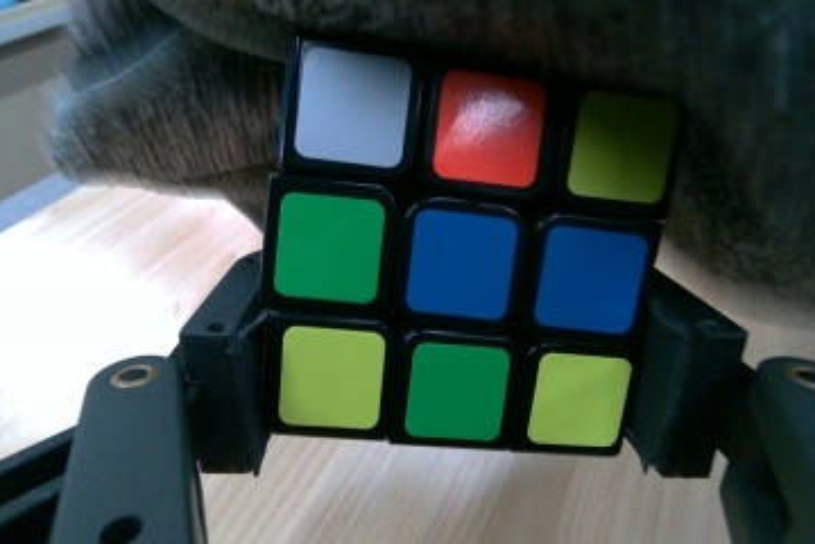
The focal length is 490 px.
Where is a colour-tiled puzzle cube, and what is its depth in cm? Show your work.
Pixel: (460, 261)
Endpoints: (265, 230), (641, 288)
Apparent size = √((641 − 265)² + (288 − 230)²) = 380 px
Actual size ≈ 6.0 cm
Depth = focal length × actual size / apparent size = 490 × 6.0 / 380 = 7.7 cm
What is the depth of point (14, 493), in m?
0.063
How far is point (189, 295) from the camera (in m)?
0.300
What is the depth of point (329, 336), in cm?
7.9
